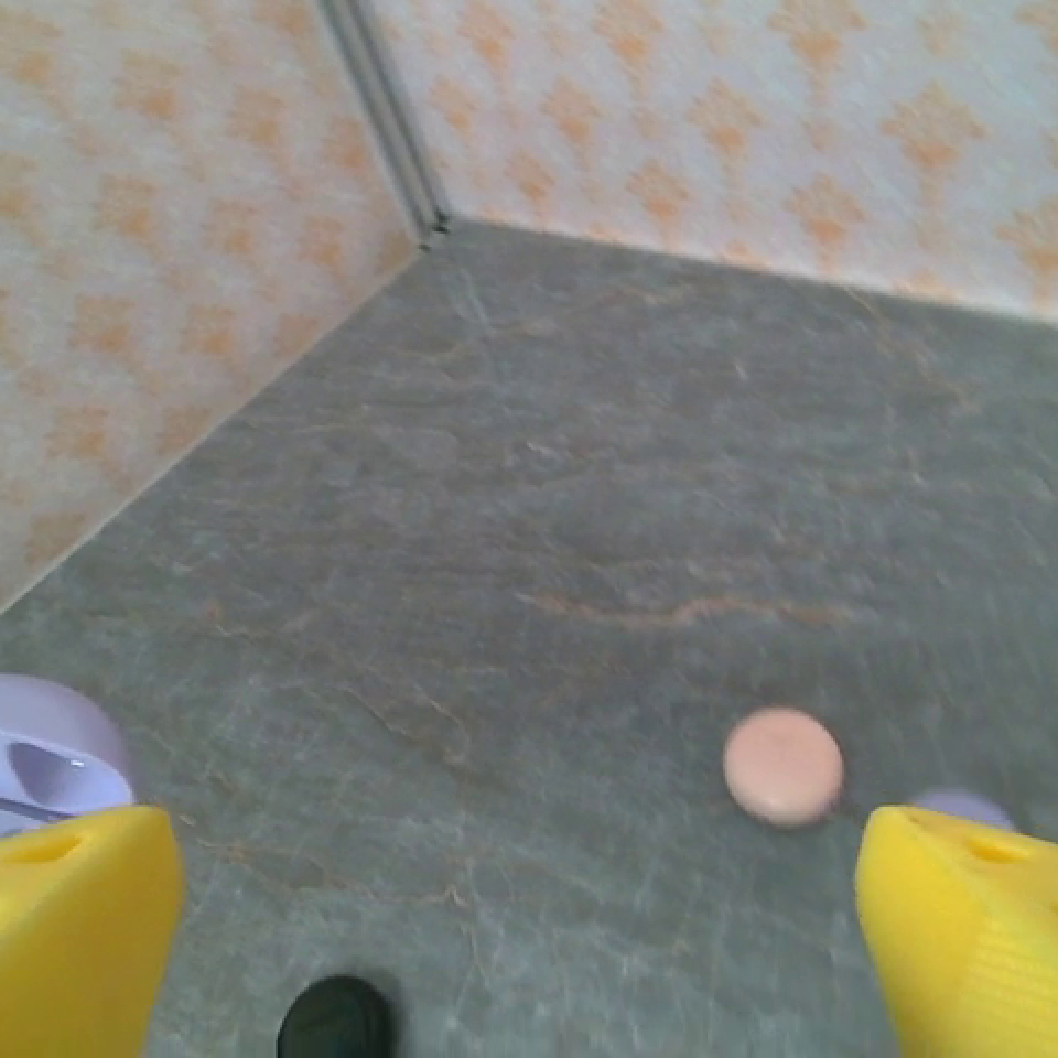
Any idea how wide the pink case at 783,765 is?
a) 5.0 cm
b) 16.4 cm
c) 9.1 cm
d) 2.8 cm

a) 5.0 cm

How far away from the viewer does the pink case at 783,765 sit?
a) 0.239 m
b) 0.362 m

b) 0.362 m

